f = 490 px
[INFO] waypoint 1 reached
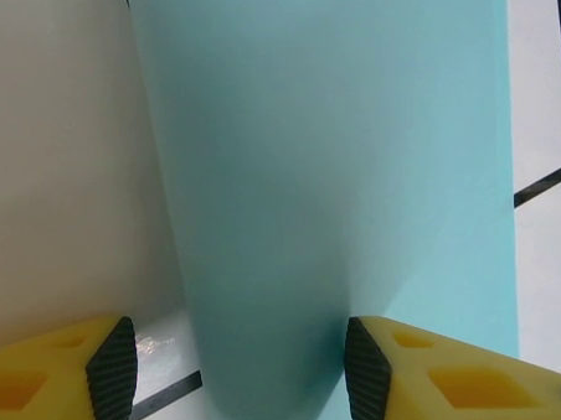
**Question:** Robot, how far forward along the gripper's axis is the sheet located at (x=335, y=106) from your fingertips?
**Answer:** approximately 25 mm

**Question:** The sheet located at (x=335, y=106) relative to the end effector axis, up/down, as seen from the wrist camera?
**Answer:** up: 37 mm

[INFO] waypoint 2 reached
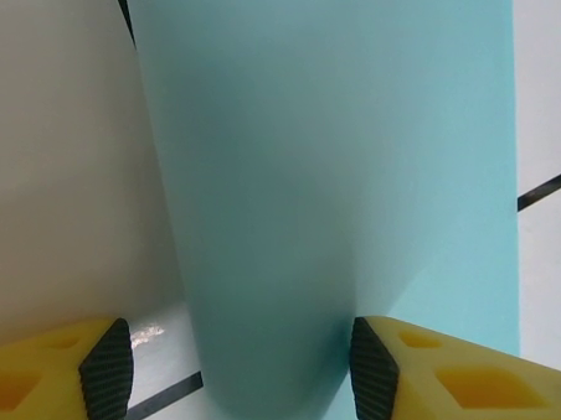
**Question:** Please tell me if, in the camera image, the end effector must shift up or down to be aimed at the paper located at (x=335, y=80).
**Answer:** up

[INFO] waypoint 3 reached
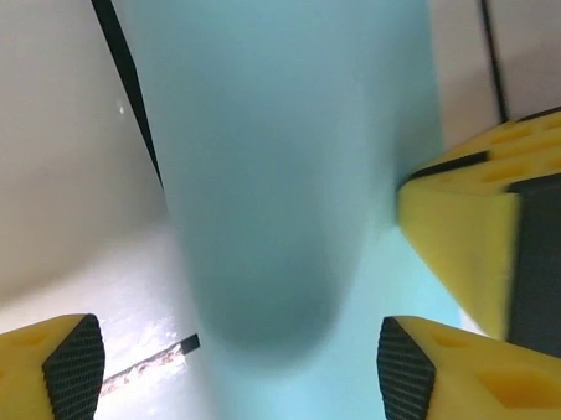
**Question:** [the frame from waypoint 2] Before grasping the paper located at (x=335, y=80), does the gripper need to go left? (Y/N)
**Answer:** N

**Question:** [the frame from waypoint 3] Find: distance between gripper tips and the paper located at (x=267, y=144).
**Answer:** approximately 45 mm

